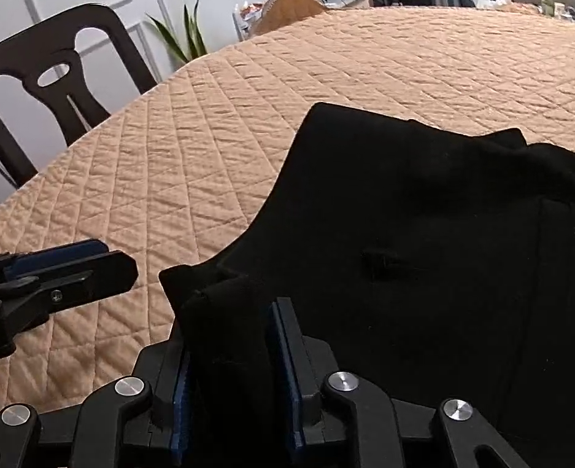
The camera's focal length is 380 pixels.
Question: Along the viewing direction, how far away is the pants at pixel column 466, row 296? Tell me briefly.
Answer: Depth: 11.7 cm.

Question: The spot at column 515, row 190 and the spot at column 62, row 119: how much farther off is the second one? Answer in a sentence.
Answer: I'd say 48.1 cm.

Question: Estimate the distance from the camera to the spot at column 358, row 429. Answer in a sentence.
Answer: It's roughly 6.6 cm from the lens.

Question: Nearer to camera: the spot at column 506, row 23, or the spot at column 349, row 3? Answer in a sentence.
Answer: The spot at column 506, row 23 is nearer.

